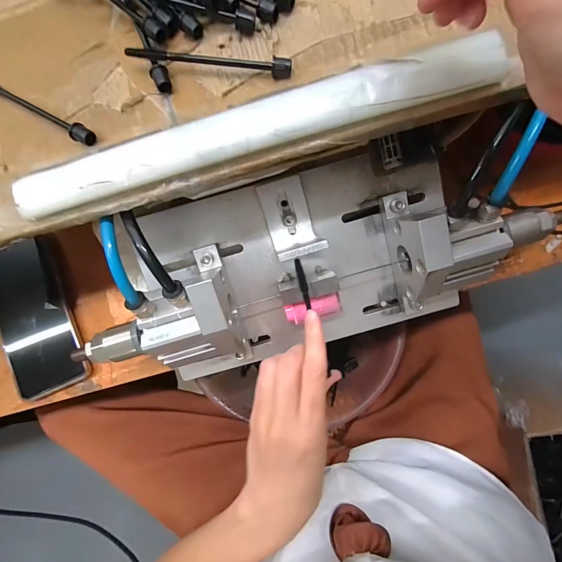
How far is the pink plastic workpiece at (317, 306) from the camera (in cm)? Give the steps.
Edges: (286, 316), (340, 302)
Real span ≈ 4.9 cm
Span in pixels = sqrt((340 - 286)^2 + (316 - 302)^2) = 56 px
Focal length ≈ 310 px
Distance = focal length * real span / span in pixels = 310 * 4.9 / 56 = 27.1 cm
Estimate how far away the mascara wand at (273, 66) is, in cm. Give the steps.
Edges: (124, 51), (292, 70)
Real span ≈ 10.3 cm
Span in pixels = sqrt((292 - 124)^2 + (70 - 51)^2) = 169 px
Distance = focal length * real span / span in pixels = 310 * 10.3 / 169 = 18.9 cm
